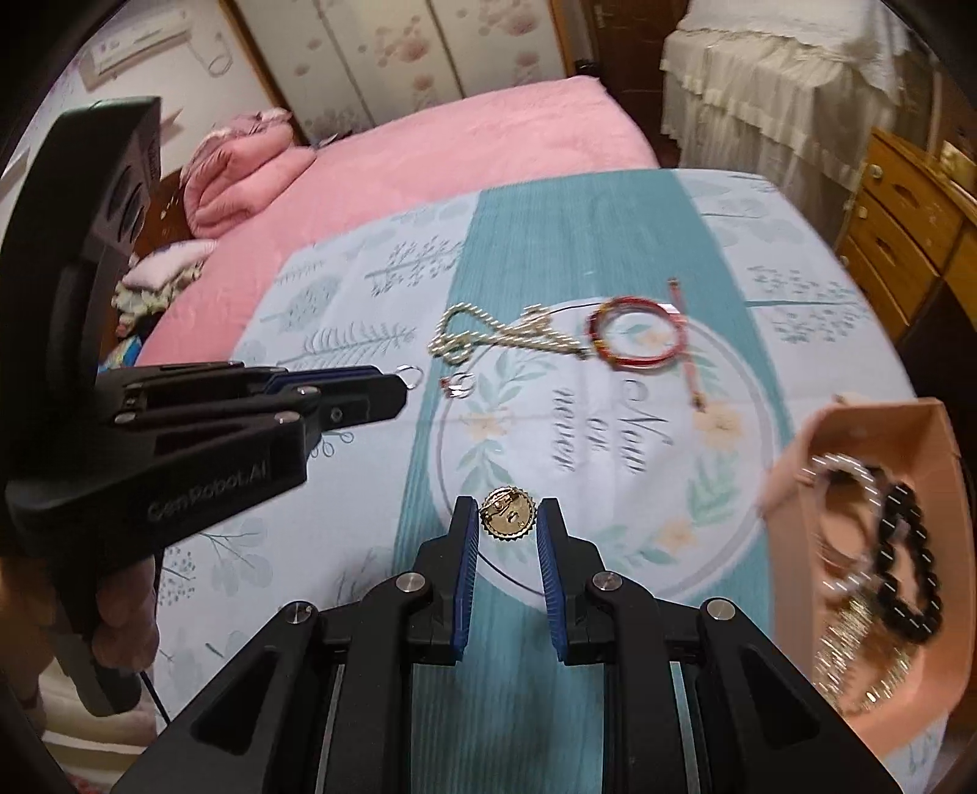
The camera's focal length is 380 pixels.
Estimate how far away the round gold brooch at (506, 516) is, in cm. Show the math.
Physical span ≈ 2.0 cm
Edges: (505, 541), (509, 485)
Apparent span = √((509 - 505)² + (541 - 485)²) = 56 px
Depth = focal length × physical span / apparent span = 380 × 2.0 / 56 = 13.6 cm
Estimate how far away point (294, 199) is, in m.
1.113
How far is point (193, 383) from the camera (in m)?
0.108
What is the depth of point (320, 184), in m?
1.101
